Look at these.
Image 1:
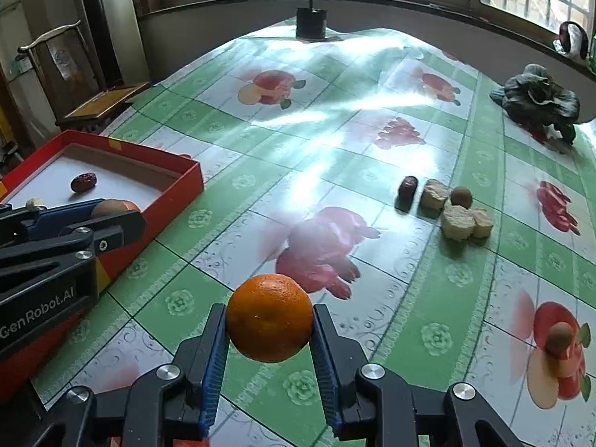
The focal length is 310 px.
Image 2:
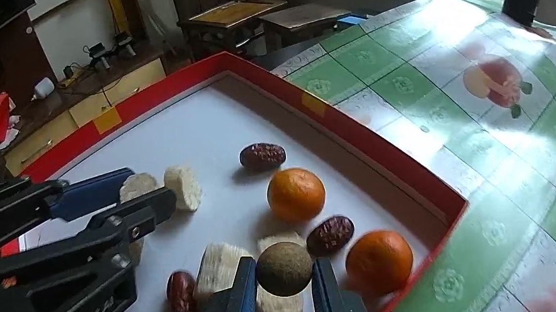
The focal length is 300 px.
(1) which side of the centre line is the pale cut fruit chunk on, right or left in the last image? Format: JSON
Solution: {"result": "left"}
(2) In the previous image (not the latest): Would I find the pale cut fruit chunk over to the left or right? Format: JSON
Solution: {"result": "right"}
